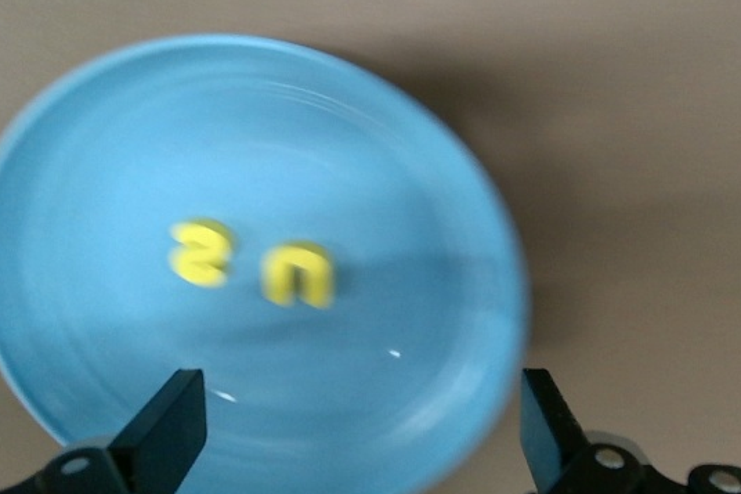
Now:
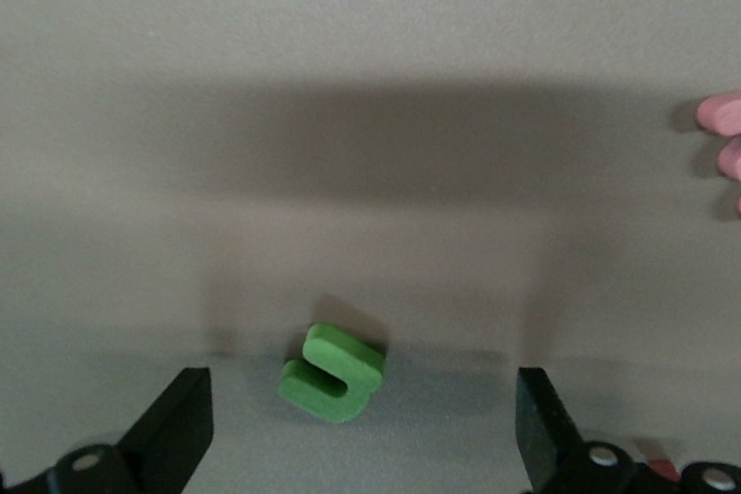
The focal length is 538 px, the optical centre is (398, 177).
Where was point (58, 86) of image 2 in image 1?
out of view
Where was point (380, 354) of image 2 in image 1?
out of view
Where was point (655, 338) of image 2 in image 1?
out of view
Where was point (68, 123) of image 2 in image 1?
out of view
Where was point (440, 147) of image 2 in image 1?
out of view
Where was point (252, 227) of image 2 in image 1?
out of view
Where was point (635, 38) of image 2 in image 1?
out of view
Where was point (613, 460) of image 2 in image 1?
on the gripper
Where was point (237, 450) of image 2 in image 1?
out of view
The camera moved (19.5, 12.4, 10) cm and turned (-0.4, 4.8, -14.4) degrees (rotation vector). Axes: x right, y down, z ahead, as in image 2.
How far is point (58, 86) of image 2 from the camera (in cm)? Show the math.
In image 1: out of view, so can't triangulate
Depth by eye ≈ 13.0 cm
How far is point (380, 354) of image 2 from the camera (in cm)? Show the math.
In image 1: out of view, so can't triangulate
Depth by eye ≈ 15.0 cm
